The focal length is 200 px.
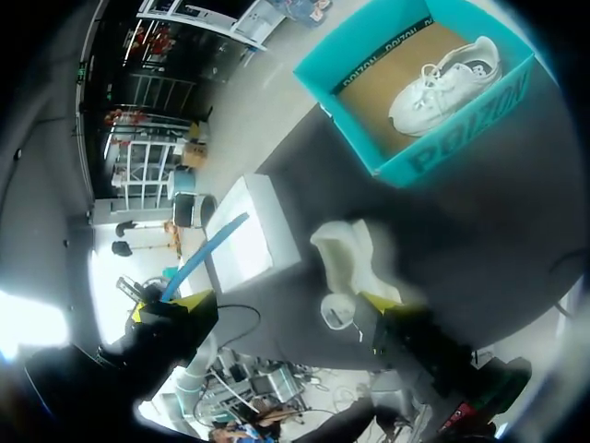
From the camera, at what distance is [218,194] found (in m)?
2.637

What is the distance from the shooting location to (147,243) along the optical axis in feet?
12.215

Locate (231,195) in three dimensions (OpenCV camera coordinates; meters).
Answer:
(-0.184, -0.088, 0.605)

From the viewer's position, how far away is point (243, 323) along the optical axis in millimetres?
818

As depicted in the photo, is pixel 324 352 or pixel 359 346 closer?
pixel 359 346

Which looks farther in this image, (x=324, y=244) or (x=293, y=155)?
(x=293, y=155)

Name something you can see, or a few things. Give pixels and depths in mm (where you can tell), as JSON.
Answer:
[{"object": "insole", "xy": [202, 252]}, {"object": "sneaker", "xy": [429, 103], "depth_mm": 201}, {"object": "shoebox", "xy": [369, 92], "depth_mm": 342}]

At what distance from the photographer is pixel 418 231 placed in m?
0.311

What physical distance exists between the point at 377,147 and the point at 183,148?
3276mm

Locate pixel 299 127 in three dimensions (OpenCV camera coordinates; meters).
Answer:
(0.029, -0.272, 0.513)

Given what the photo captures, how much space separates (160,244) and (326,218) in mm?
4735

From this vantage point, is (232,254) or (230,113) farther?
(230,113)

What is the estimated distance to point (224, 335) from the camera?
1.032 metres

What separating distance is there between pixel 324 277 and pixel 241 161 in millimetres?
2031

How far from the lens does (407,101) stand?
0.774ft

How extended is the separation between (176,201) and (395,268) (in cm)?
165.1

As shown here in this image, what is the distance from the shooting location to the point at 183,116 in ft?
9.096

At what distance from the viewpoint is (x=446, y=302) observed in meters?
0.261
